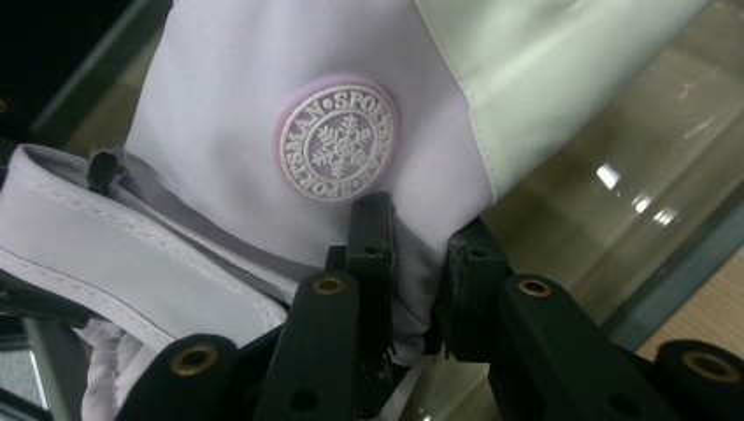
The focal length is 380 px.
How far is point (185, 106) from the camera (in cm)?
8.4
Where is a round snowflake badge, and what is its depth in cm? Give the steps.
Position in the image: (339, 142)
Edge pixels: (336, 86), (336, 200)
Size in the image = 200 - 86 = 114 px
Real size ~ 2.6 cm
Distance from the camera = focal length * real size / size in the image = 380 * 2.6 / 114 = 8.7 cm
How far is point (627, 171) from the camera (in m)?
0.149
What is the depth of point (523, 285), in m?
0.072
